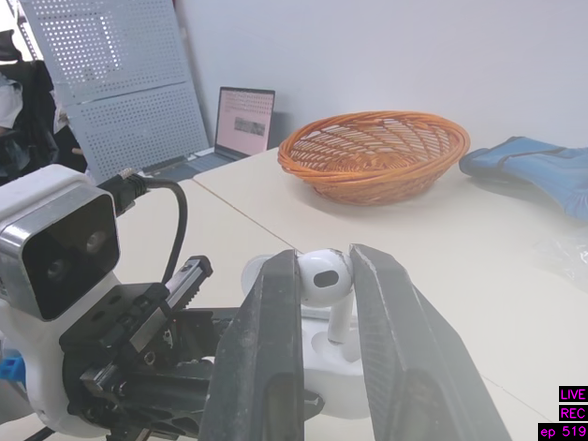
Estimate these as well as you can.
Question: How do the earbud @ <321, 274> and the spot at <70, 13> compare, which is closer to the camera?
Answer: earbud @ <321, 274>

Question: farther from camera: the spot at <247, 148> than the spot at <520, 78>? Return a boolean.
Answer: True

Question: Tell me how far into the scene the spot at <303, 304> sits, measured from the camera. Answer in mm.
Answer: 98

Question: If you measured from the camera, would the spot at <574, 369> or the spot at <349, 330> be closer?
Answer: spot at <349, 330>

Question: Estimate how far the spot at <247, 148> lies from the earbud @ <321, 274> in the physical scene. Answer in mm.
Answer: 959

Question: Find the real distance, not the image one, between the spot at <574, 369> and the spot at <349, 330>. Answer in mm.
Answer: 253

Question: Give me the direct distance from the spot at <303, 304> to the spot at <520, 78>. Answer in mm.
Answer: 566

